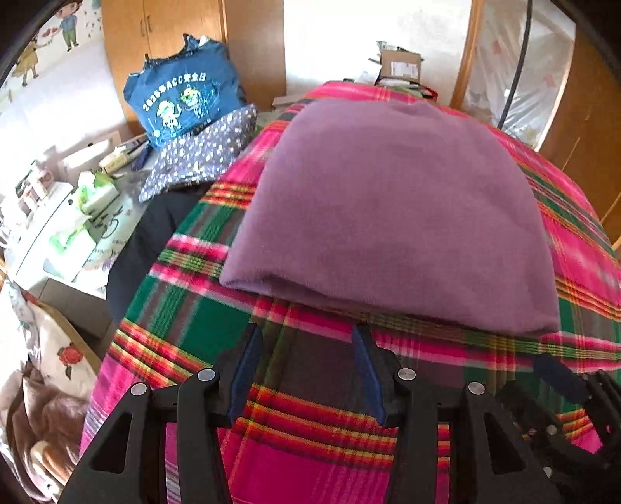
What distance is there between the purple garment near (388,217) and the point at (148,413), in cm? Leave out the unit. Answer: 14.3
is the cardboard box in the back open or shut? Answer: open
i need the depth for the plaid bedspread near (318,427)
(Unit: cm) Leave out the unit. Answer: 9.9
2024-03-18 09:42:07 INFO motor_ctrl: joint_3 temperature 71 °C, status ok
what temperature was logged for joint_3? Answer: 71 °c
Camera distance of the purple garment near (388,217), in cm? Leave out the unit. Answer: 12.8
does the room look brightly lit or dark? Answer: brightly lit
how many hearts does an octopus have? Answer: an octopus has three hearts.
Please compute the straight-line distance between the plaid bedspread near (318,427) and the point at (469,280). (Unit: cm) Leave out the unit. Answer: 11.4
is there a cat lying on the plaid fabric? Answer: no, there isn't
